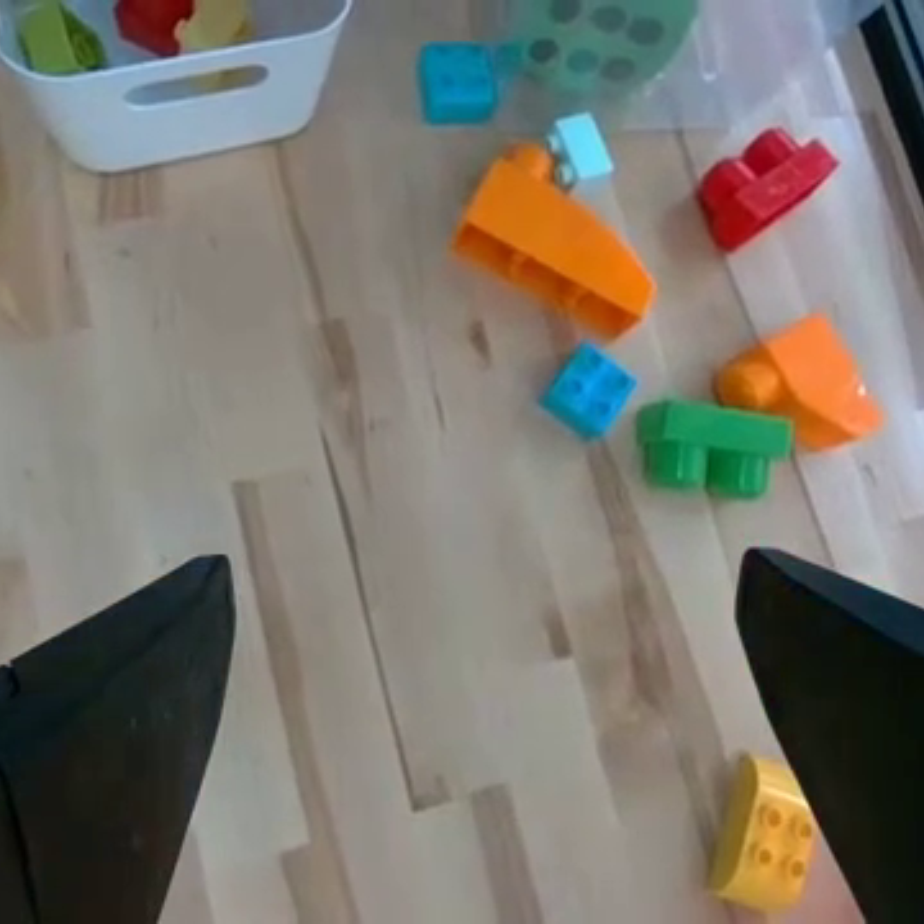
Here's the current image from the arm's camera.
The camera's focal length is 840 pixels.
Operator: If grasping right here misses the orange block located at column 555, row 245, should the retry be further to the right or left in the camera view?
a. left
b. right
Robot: b
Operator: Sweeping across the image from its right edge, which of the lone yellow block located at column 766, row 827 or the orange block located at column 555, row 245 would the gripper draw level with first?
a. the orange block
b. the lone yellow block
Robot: b
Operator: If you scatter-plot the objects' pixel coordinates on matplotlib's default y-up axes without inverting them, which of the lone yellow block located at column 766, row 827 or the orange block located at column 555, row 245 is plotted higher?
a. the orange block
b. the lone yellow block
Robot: b
